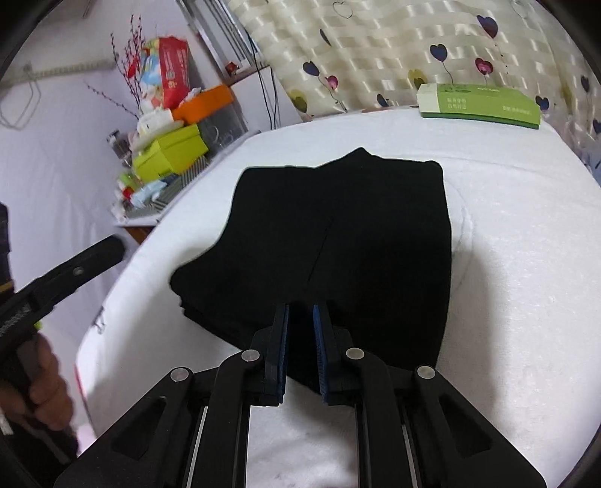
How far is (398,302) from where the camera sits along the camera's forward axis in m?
0.120

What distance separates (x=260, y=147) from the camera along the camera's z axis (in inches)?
18.89

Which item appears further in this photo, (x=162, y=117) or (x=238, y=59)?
(x=238, y=59)

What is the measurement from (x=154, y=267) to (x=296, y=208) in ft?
0.778

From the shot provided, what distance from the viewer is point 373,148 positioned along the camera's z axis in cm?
28.6

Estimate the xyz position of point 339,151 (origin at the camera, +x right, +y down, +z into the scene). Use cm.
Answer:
(6.0, -15.0, 31.8)

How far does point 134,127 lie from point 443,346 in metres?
1.336

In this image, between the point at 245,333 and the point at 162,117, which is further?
the point at 162,117

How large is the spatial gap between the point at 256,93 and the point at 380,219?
28.19 inches

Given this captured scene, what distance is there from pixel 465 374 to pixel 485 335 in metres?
0.026

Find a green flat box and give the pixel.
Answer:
(480,105)

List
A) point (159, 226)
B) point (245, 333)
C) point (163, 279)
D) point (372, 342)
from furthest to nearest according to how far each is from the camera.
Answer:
point (159, 226)
point (163, 279)
point (245, 333)
point (372, 342)

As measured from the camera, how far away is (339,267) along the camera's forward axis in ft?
0.506

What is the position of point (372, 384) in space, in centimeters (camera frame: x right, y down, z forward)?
(2.3, 4.0, 6.0)

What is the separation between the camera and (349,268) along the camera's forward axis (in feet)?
0.492

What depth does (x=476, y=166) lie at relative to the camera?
18.5 cm

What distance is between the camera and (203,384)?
66 mm

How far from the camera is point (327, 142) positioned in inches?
14.05

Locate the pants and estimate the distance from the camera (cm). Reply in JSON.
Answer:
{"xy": [357, 233], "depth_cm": 16.5}
